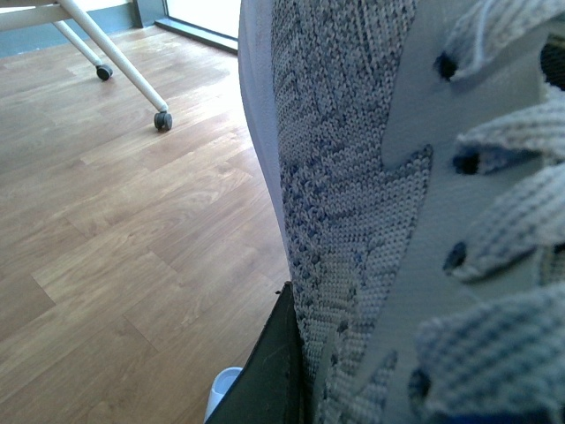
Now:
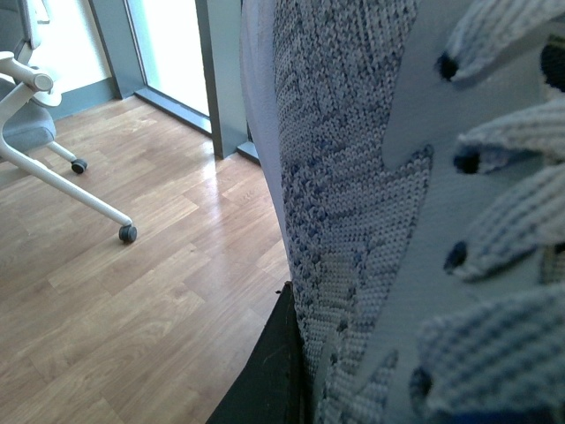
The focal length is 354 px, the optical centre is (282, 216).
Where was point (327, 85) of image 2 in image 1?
moved
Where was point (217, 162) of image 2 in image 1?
hidden
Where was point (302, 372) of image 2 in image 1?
on the gripper
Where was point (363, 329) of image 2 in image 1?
on the gripper
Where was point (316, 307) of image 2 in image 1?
on the gripper
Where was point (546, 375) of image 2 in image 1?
on the gripper
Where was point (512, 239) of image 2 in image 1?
on the gripper
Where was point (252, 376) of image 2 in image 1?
on the gripper
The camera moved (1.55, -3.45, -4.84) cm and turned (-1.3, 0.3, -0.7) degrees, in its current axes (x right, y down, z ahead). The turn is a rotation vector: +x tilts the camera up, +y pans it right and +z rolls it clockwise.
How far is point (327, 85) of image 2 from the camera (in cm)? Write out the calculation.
Same point in image 1: it moved, so can't triangulate
Estimated depth: about 7.1 cm
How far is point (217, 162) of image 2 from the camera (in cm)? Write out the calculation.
Same point in image 1: hidden, so can't triangulate
Estimated depth: about 139.5 cm
